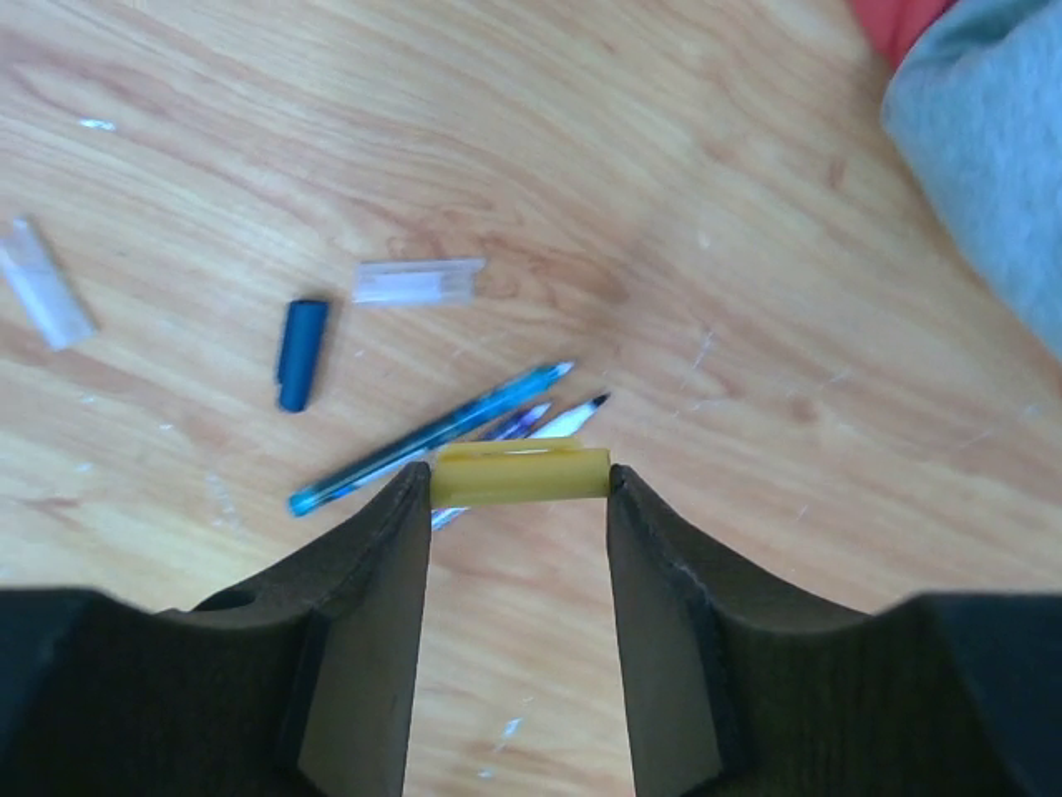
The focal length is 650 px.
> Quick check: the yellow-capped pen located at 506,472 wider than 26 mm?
No.
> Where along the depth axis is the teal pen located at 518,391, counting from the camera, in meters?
It's about 0.227 m away.
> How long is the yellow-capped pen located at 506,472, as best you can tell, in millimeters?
Approximately 40 mm.
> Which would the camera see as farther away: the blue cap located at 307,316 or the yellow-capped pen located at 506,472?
The blue cap is further away.
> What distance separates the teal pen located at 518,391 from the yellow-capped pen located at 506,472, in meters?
Around 0.086 m, point to point.
